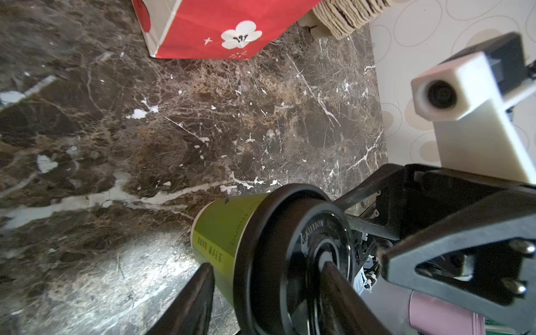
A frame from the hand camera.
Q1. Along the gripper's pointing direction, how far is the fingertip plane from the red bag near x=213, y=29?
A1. About 0.106 m, forward only.

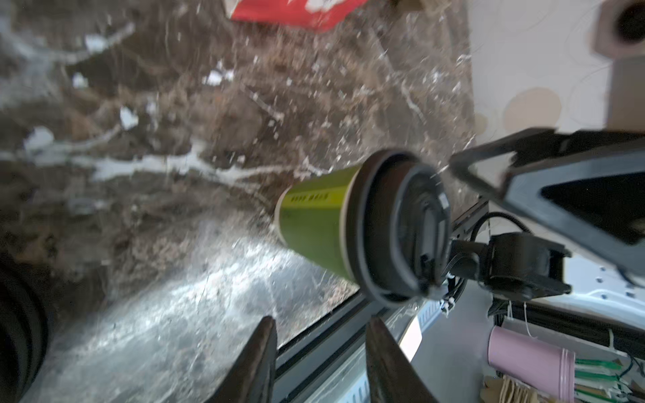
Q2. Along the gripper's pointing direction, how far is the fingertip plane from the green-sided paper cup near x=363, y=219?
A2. About 0.035 m, forward only.

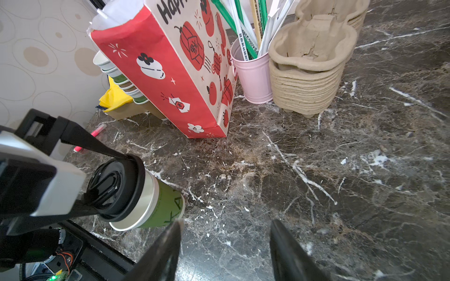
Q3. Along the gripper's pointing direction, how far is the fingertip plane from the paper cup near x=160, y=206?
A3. About 0.117 m, forward only.

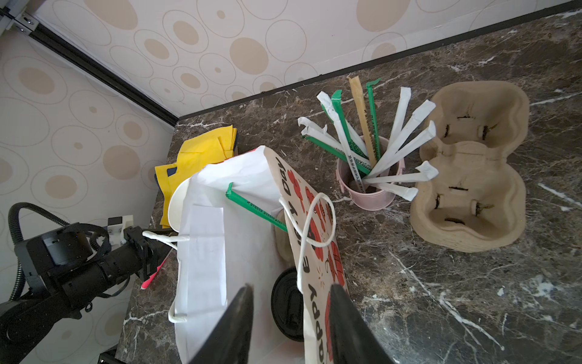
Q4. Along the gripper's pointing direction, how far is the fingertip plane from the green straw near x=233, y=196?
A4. About 0.184 m, forward only.

